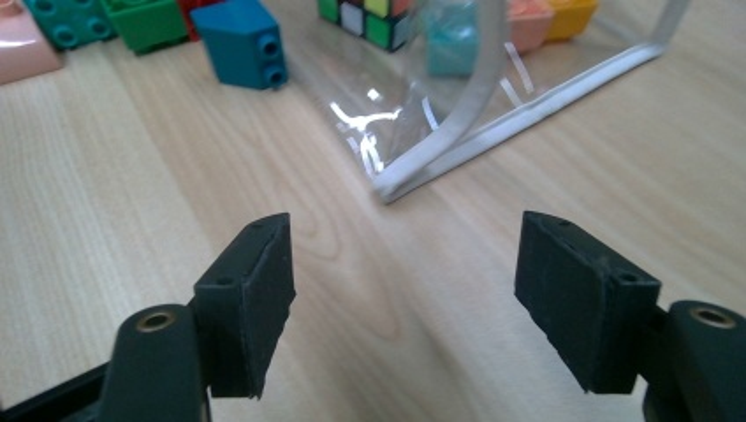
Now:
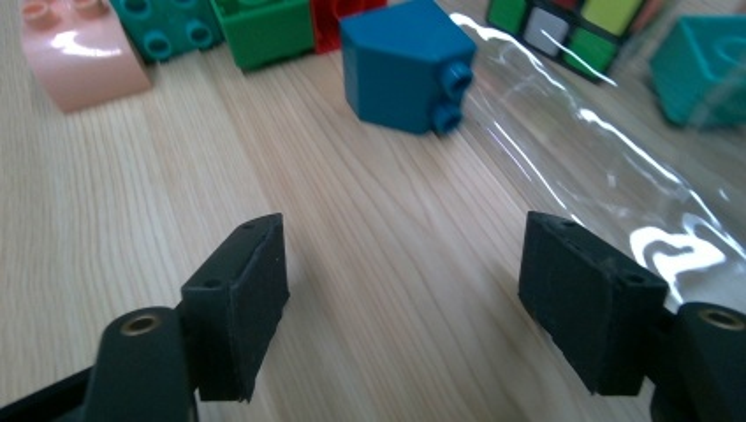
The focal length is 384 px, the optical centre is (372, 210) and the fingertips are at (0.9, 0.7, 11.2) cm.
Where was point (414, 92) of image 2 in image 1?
[245, 57]
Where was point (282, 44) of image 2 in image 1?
[162, 33]
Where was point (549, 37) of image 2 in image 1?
[355, 23]
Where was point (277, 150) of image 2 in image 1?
[157, 103]
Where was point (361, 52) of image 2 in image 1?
[204, 32]
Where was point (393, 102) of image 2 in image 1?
[235, 67]
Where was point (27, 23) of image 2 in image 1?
out of view
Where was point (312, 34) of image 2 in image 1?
[185, 26]
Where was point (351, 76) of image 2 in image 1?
[205, 50]
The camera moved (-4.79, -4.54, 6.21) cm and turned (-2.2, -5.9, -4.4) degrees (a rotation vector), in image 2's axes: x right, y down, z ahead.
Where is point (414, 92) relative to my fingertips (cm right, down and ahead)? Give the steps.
In image 1: (245, 57)
Lens distortion: small
Corrected for the turn = (245, 57) rotated by (2.2, 5.9, 4.4) degrees = (298, 36)
Parallax in x = 298 - 414 = -116 px
Pixels from centre = 298 - 372 = -74 px
Depth = (focal length × move right - pixels from centre × move ahead) / parallax = (384 × (-4.79) - (-74) × 6.21) / (-116) = (-1839.36 - (-459.54)) / (-116) = -1379.82 / (-116) = 11.9 cm
Right of the camera = (x - centre x) × depth / focal length = (414 - 372) × 11.9 / 384 = 1.3 cm
Down from the camera = (y - centre y) × depth / focal length = (92 - 210) × 11.9 / 384 = -3.7 cm
From the fingertips = (right, down, depth) - fingertips = (1.3, -3.7, 11.9) - (0.9, 0.7, 11.2) = (0.4, -4.4, 0.7) cm
If I closed now, would that point be between the fingertips? no
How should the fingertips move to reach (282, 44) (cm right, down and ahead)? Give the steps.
In image 1: (162, 33)
Lens distortion: small
Corrected for the turn = (162, 33) rotated by (2.2, 5.9, 4.4) degrees = (221, 10)
Parallax in x = 221 - 282 = -61 px
Pixels from centre = 221 - 372 = -151 px
Depth = (focal length × move right - pixels from centre × move ahead) / parallax = (384 × (-4.79) - (-151) × 6.21) / (-61) = (-1839.36 - (-937.71)) / (-61) = -901.65 / (-61) = 14.8 cm
Right of the camera = (x - centre x) × depth / focal length = (282 - 372) × 14.8 / 384 = -3.5 cm
Down from the camera = (y - centre y) × depth / focal length = (44 - 210) × 14.8 / 384 = -6.4 cm
From the fingertips = (right, down, depth) - fingertips = (-3.5, -6.4, 14.8) - (0.9, 0.7, 11.2) = (-4.4, -7.1, 3.6) cm
If I closed now, would that point be between the fingertips? no
